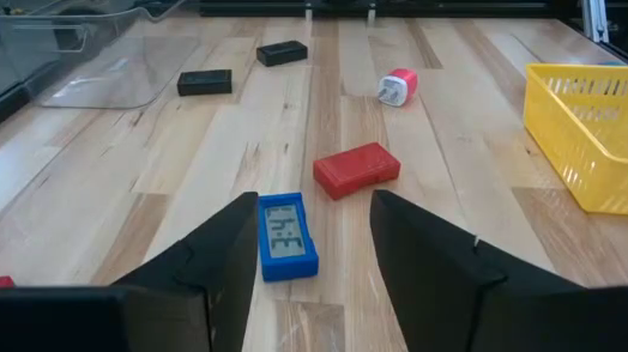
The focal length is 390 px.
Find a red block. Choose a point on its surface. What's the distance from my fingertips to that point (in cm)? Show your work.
Where the fingertips would meet: pixel (320, 208), depth ≈ 11.0 cm
Red block: pixel (366, 165), depth ≈ 30.8 cm
Ahead = object depth − fingertip depth = 30.8 − 11.0 = 19.8 cm
Right of the fingertips ≈ 5.5 cm
Down from the fingertips ≈ 0.1 cm
Distance = √(ahead² + right² + down²) = √(19.8² + 5.5² + 0.1²) = 20.5 cm
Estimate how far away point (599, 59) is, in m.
0.51
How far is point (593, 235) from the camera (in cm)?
26.4
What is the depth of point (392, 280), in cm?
9.0
